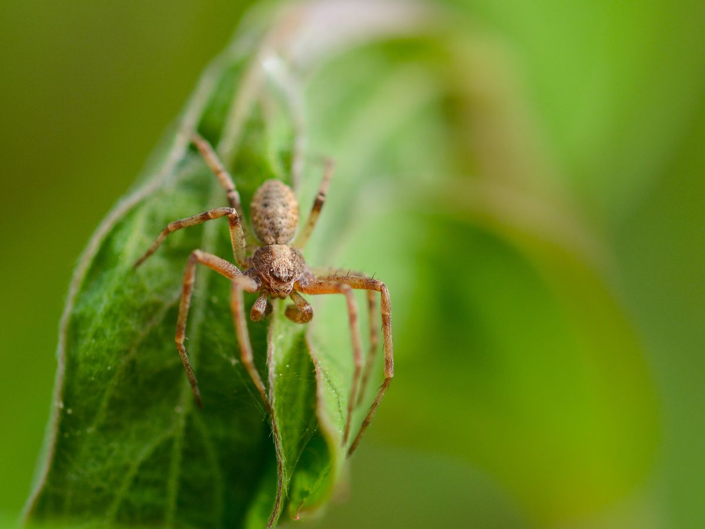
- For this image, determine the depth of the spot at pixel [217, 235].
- About 4.2 centimetres
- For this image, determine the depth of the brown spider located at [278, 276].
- About 4.9 centimetres
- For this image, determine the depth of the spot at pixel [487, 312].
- About 5.1 centimetres
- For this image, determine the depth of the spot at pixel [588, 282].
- About 4.9 centimetres
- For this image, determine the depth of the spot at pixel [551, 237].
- About 4.8 centimetres
